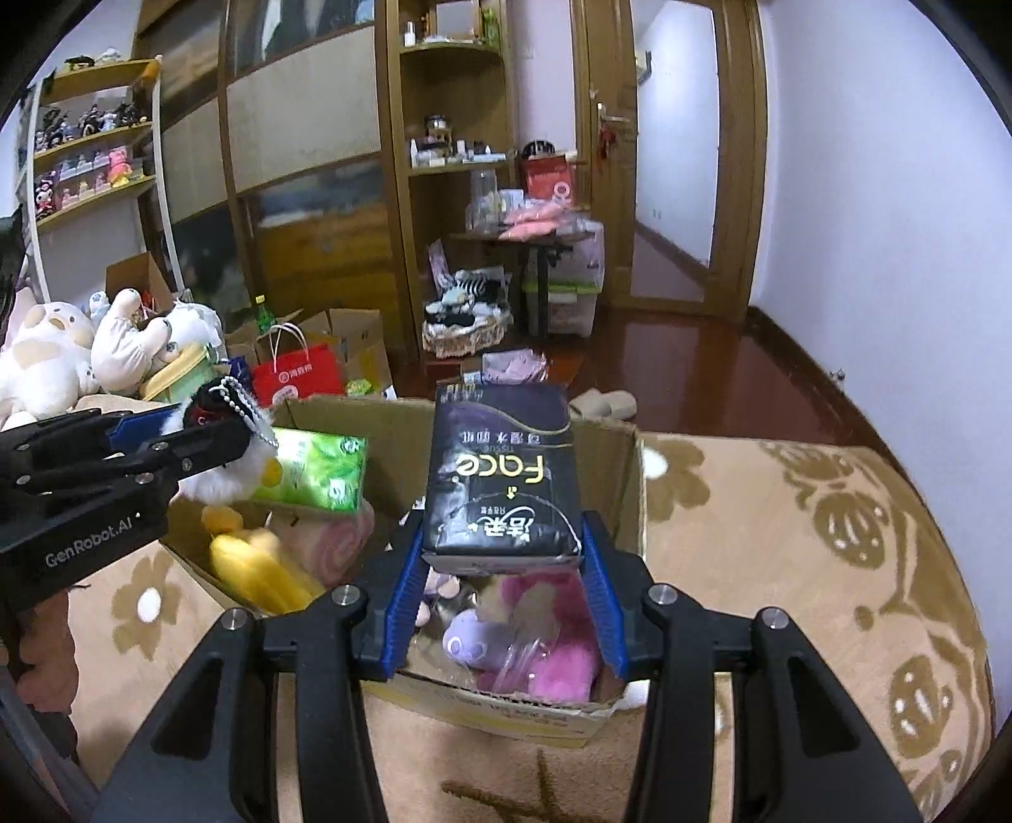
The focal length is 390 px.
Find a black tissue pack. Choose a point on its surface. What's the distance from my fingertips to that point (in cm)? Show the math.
Where the fingertips would meet: pixel (507, 528), depth ≈ 12.9 cm
Black tissue pack: pixel (504, 509), depth ≈ 10.6 cm
Ahead = object depth − fingertip depth = 10.6 − 12.9 = -2.3 cm
Right of the fingertips ≈ -0.1 cm
Down from the fingertips ≈ -1.2 cm
Distance = √(ahead² + right² + down²) = √((-2.3)² + (-0.1)² + (-1.2)²) = 2.6 cm
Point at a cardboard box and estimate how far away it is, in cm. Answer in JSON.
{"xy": [398, 427], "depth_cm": 23.6}
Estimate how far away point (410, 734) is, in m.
0.161
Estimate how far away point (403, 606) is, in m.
0.080
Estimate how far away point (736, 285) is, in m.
1.613
